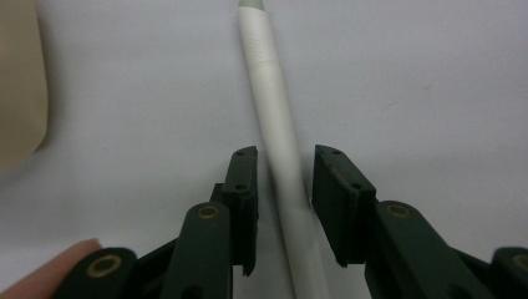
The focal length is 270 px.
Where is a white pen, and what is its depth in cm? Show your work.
Location: (278, 143)
Endpoints: (267, 153), (296, 146)
Apparent size = sqrt((296 - 267)^2 + (153 - 146)^2) = 30 px
True size ≈ 1.2 cm
Distance = focal length * true size / apparent size = 270 * 1.2 / 30 = 10.8 cm
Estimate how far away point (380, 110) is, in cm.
11.7
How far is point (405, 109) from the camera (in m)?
0.12
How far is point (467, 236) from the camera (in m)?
0.12
